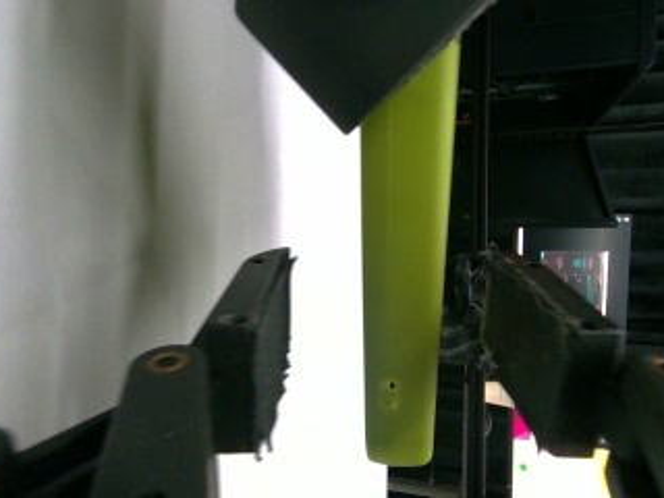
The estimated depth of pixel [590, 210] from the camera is 113.9 centimeters.
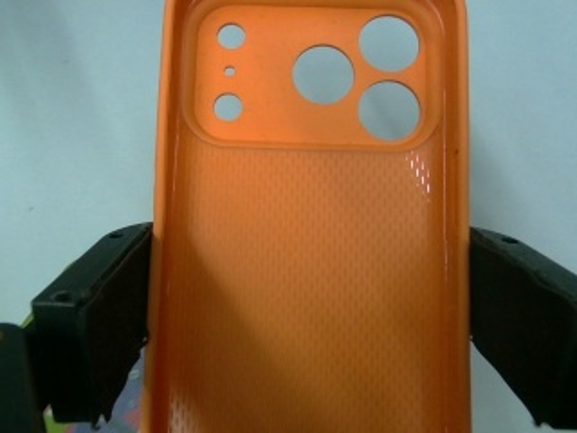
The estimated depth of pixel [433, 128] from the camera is 9.2 centimeters.
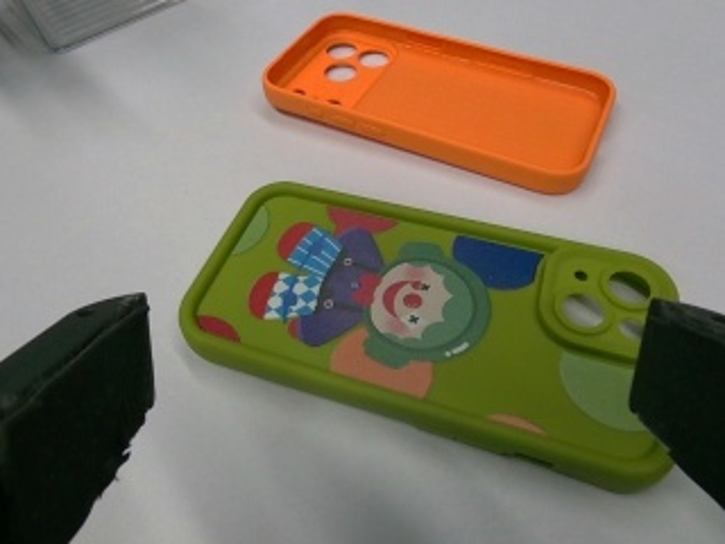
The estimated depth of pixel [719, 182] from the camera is 19.8 centimeters.
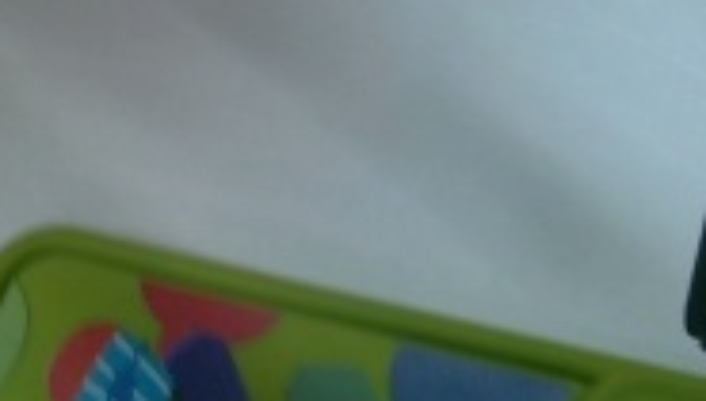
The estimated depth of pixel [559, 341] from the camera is 16.9 centimeters.
